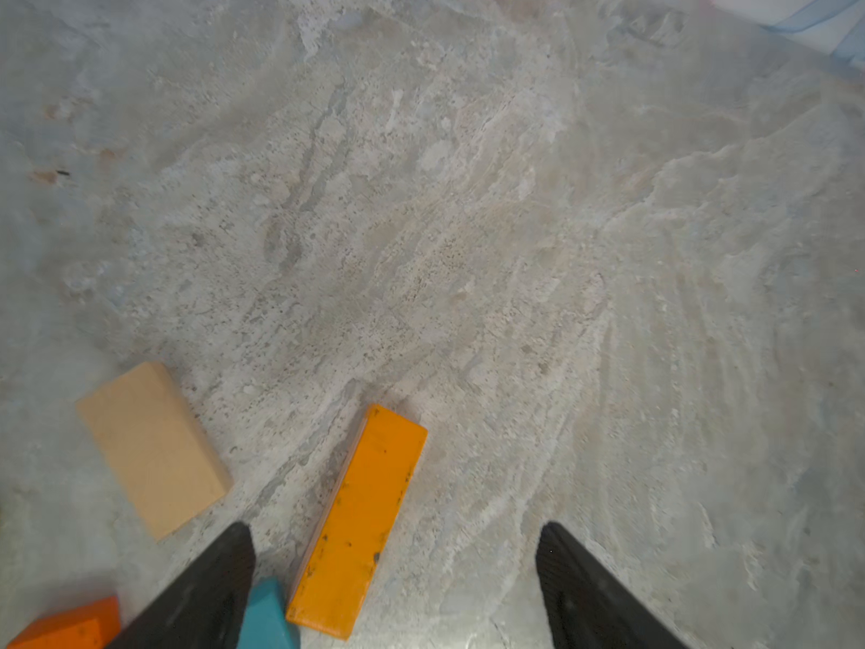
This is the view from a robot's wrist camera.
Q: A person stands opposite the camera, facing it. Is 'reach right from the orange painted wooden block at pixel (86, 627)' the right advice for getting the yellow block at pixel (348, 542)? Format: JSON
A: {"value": "no"}
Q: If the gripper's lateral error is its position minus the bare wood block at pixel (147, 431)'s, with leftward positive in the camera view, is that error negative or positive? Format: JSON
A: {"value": "negative"}
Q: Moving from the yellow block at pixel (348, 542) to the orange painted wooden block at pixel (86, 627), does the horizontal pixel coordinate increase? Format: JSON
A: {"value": "no"}
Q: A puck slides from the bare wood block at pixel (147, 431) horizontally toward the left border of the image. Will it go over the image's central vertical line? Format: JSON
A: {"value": "no"}
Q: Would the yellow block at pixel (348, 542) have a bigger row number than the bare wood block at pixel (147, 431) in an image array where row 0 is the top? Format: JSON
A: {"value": "yes"}
